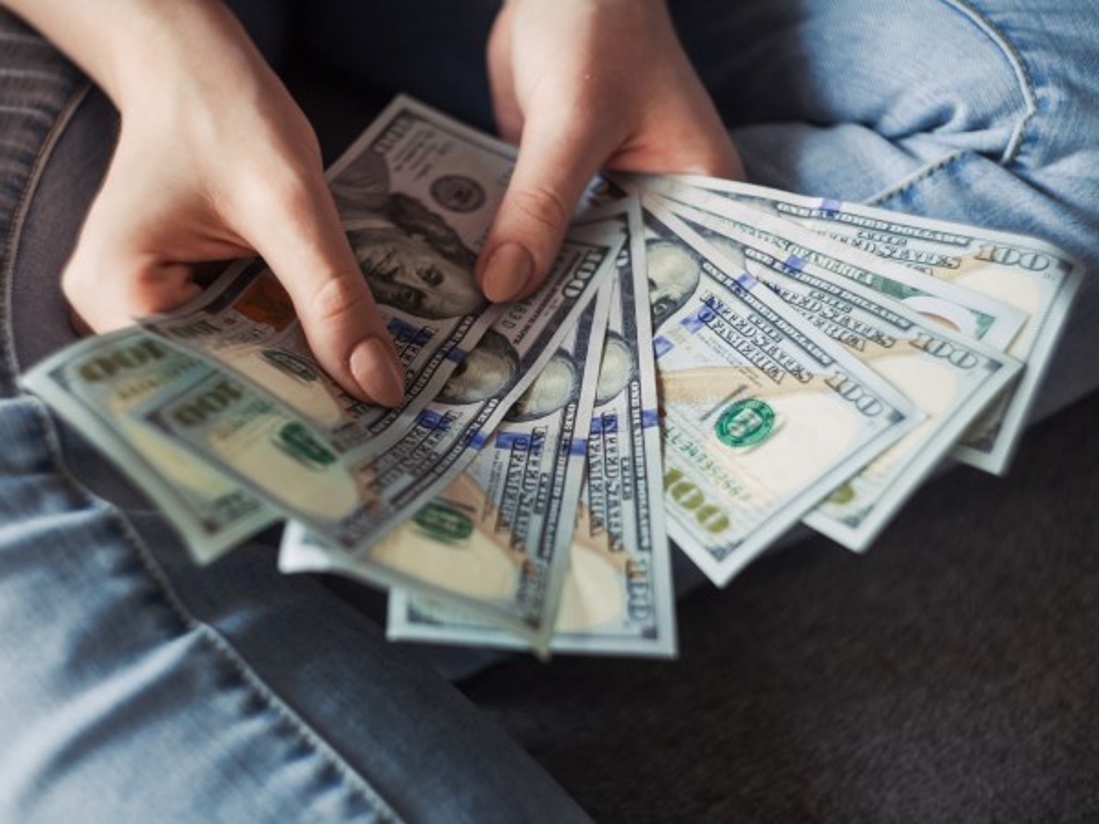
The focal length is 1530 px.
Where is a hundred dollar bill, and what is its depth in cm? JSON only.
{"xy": [609, 509], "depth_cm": 38.9}
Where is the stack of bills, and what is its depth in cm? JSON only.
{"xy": [574, 390], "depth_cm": 42.2}
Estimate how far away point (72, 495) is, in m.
0.377
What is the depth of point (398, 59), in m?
0.519
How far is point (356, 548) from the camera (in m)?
0.347
